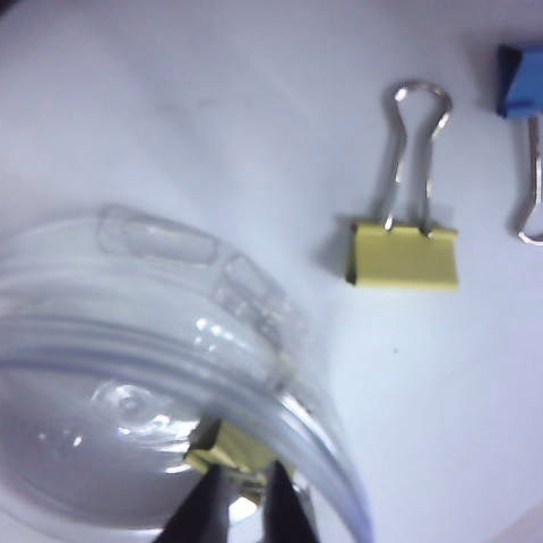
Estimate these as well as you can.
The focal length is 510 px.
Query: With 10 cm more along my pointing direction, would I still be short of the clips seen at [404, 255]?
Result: no
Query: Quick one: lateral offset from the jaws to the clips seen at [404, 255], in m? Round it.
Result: right by 0.03
